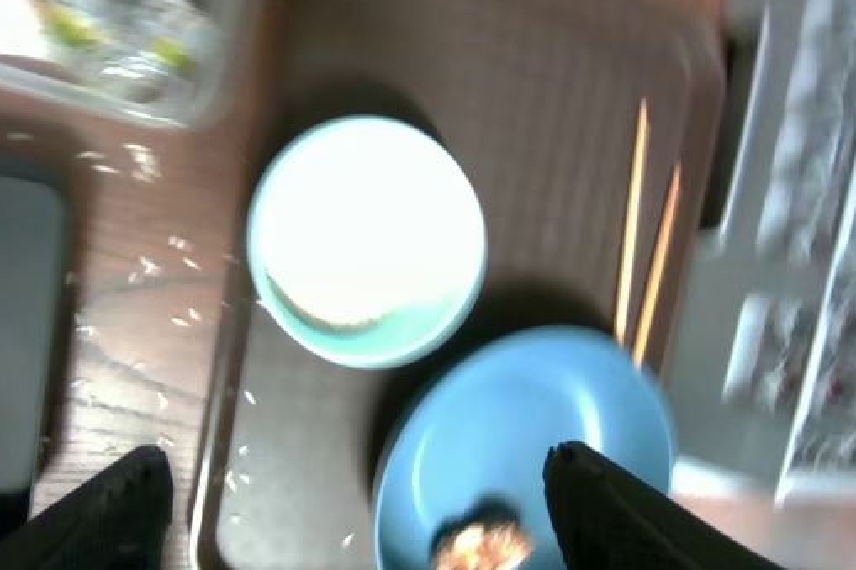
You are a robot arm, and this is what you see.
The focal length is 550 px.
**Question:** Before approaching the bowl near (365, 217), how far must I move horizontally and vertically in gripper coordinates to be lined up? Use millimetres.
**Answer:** right by 3 mm and down by 31 mm

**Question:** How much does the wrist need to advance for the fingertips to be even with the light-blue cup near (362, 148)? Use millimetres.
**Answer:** approx. 201 mm

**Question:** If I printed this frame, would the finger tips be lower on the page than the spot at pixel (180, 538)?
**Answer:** no

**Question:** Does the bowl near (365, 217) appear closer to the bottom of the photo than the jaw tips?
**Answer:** no

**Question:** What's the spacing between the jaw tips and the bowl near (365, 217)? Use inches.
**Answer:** approx. 8.5 in

